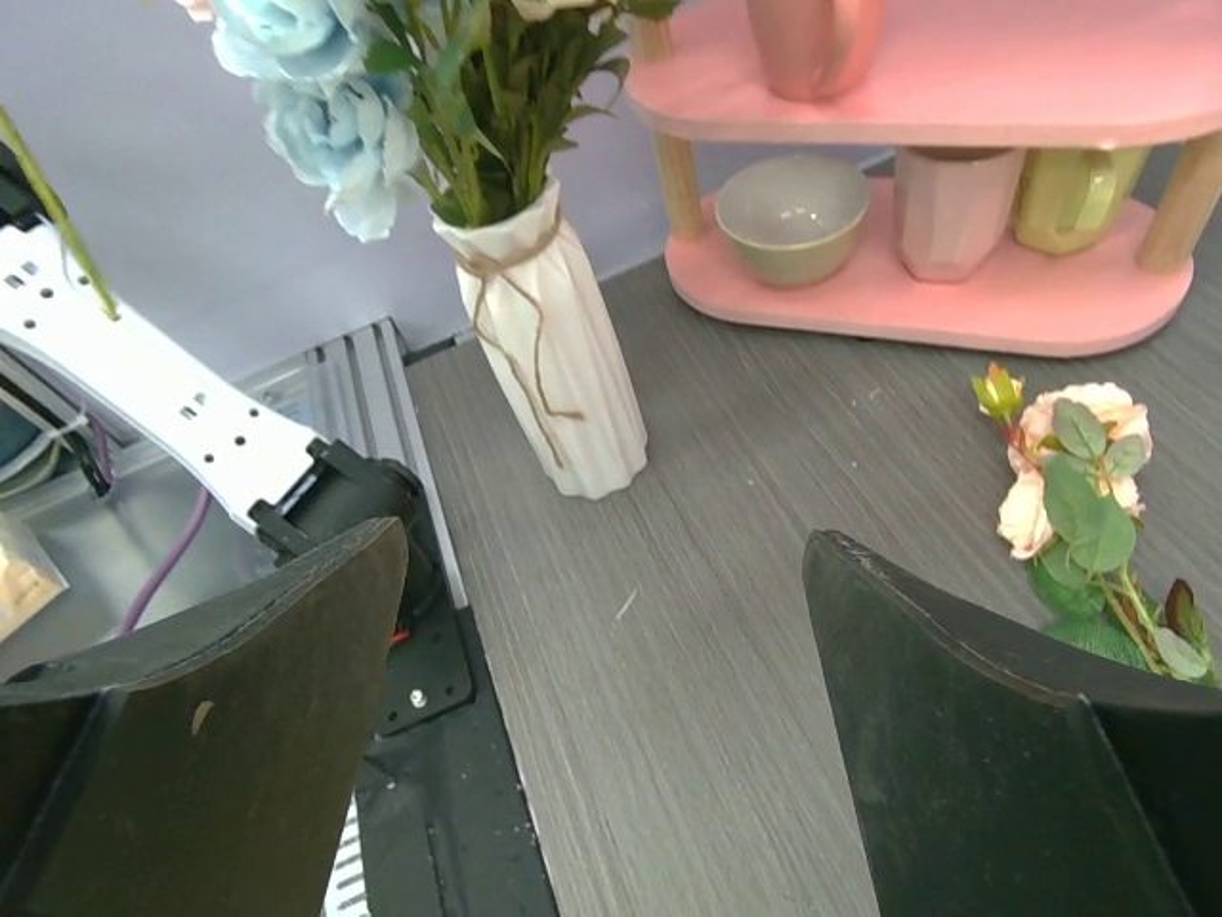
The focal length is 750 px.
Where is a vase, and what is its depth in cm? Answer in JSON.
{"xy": [531, 297], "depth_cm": 39.7}
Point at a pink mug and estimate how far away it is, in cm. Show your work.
Pixel: (816, 46)
Opposite edges: (758, 50), (873, 50)
Apparent size = 873 - 758 = 115 px
Actual size ≈ 6.6 cm
Distance = focal length × actual size / apparent size = 750 × 6.6 / 115 = 43.0 cm
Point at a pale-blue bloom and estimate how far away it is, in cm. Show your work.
Pixel: (346, 138)
Opposite edges: (292, 166), (416, 142)
Apparent size = √((416 - 292)² + (166 - 142)²) = 126 px
Actual size ≈ 4.7 cm
Distance = focal length × actual size / apparent size = 750 × 4.7 / 126 = 28.0 cm
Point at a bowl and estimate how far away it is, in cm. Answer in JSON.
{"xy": [791, 214], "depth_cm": 60.0}
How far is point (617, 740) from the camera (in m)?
0.446
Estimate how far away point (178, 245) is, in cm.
62.9
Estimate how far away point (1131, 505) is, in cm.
41.6
